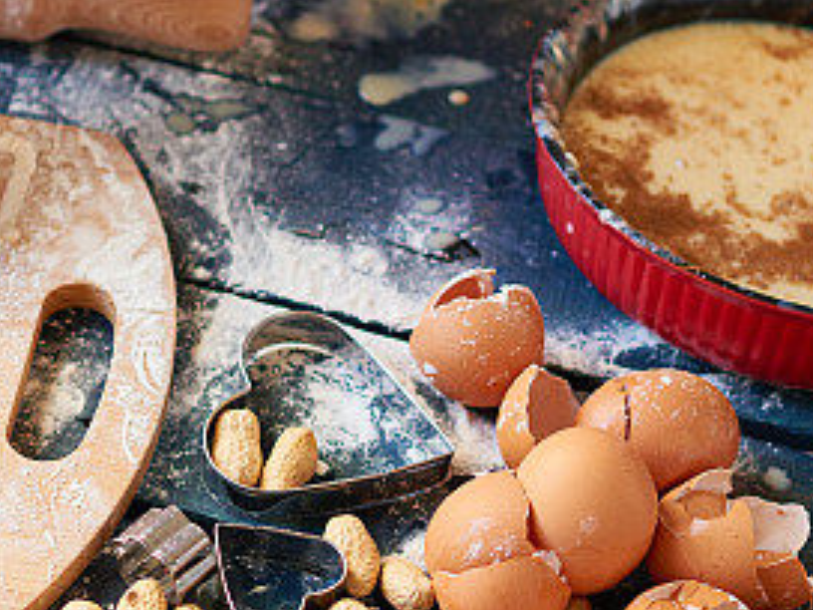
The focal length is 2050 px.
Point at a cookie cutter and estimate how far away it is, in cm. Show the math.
Location: (348, 453)
Edges: (240, 354), (437, 485)
Size in pixels = sqrt((437 - 240)^2 + (485 - 354)^2) = 237 px
True size: about 8.1 cm
Distance from the camera = focal length * true size / size in pixels = 2050 * 8.1 / 237 = 70.1 cm
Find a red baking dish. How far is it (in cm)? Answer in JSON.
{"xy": [760, 315], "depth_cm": 68.4}
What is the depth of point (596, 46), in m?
0.772
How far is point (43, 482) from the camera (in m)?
0.649
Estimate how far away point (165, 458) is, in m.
0.673
